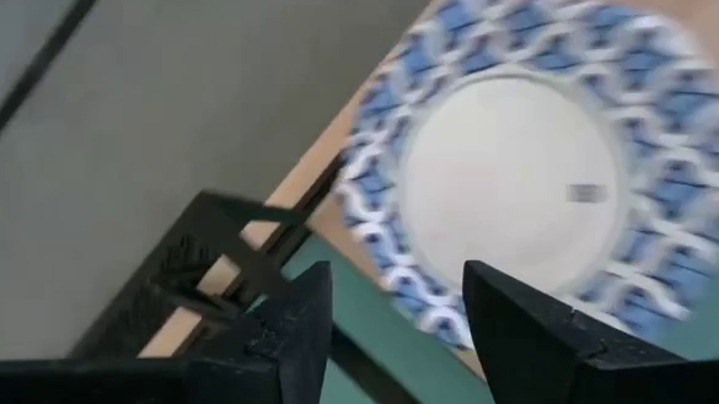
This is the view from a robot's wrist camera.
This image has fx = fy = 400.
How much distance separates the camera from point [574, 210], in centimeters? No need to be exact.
21 cm
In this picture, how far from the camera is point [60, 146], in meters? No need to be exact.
1.39 m
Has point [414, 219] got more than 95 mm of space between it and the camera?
yes
